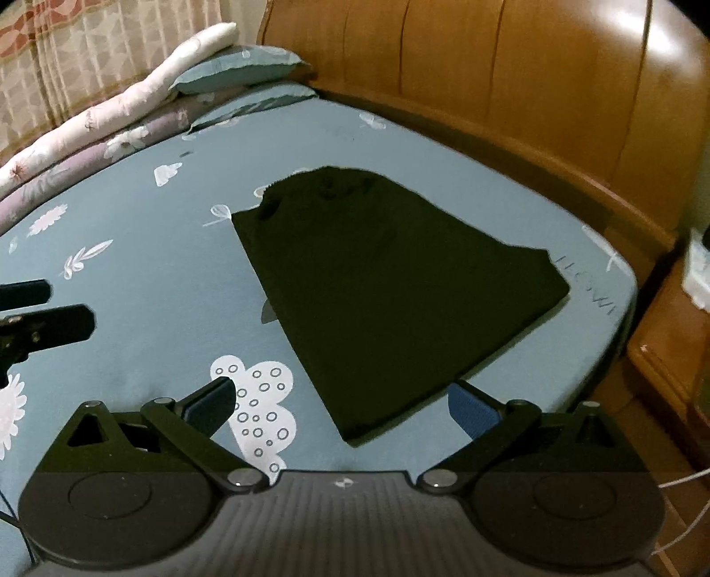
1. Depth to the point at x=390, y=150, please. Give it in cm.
57.5cm
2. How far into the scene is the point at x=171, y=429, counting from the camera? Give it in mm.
73mm
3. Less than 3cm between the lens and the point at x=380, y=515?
no
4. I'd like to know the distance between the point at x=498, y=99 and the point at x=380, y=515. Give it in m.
0.611m
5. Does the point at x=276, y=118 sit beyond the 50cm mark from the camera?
yes
